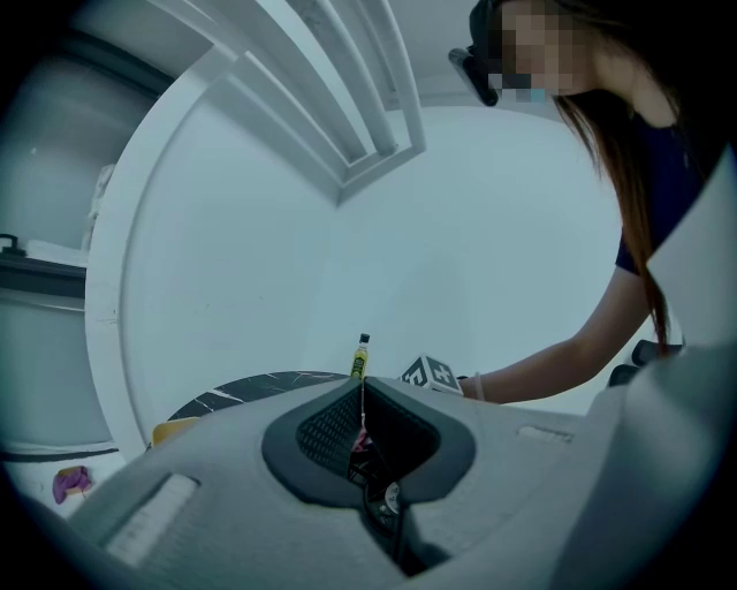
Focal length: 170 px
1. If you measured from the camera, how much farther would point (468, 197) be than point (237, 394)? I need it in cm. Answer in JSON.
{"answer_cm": 38.0}
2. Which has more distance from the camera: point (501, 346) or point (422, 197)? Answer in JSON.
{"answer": "point (422, 197)"}
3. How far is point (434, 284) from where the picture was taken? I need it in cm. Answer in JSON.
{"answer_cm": 81.8}
